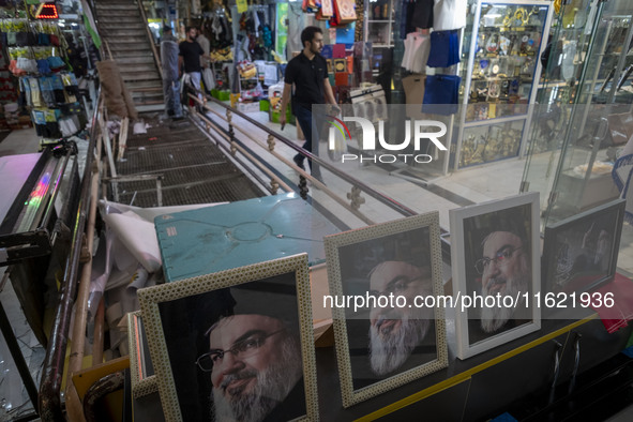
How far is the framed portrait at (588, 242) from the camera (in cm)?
127.1
